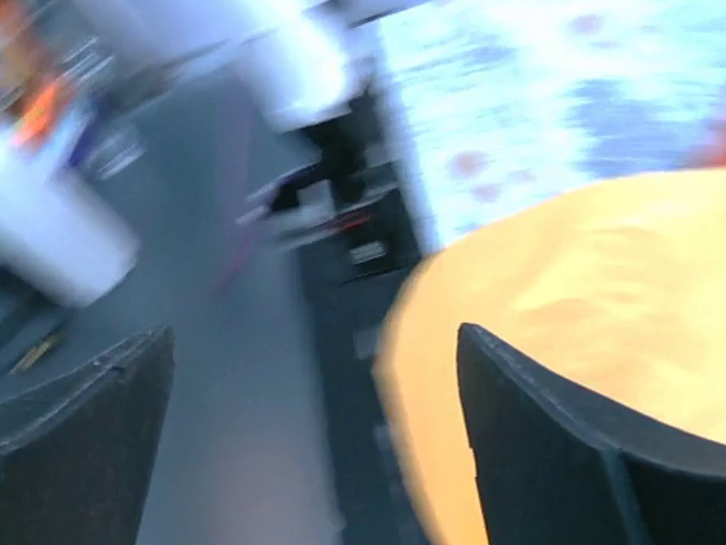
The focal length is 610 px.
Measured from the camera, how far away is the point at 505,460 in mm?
114

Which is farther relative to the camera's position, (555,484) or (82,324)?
(82,324)

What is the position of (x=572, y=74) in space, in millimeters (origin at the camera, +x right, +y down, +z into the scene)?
(213, -203, 632)

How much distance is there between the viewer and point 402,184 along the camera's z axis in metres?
0.61

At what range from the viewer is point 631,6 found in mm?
659

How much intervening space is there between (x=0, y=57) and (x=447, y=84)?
0.51 m

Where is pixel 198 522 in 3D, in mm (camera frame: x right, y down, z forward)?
(-137, 208, 496)

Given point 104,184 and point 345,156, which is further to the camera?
point 104,184

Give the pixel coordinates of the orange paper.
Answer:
(597,315)

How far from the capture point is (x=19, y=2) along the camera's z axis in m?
0.68

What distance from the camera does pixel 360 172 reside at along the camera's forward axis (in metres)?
0.57

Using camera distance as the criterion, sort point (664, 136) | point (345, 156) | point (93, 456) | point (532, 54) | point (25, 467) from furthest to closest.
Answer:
point (532, 54), point (664, 136), point (345, 156), point (93, 456), point (25, 467)

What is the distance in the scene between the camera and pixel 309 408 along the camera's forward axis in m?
0.52

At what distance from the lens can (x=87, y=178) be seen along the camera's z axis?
719mm

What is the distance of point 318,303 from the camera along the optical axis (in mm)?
568

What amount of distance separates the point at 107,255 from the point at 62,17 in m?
0.32

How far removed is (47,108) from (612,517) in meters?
0.80

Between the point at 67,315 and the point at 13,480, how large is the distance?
24.15 inches
